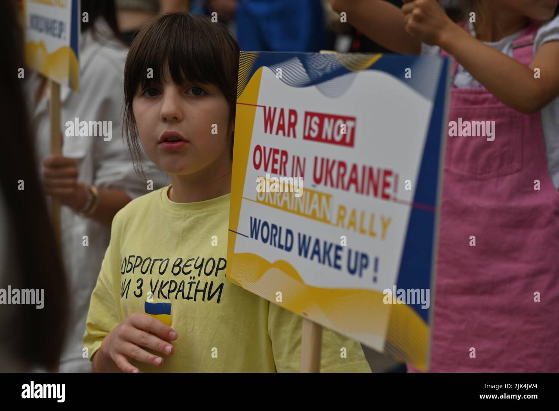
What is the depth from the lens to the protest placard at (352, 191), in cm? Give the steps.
Opposite edges: (419, 57), (419, 371)
Real span across the line of sight: about 30.9 cm
Span in the image = 371 - 57 = 314 px
Focal length: about 1470 px
Distance = focal length * real span / span in the image = 1470 * 30.9 / 314 = 144.7 cm
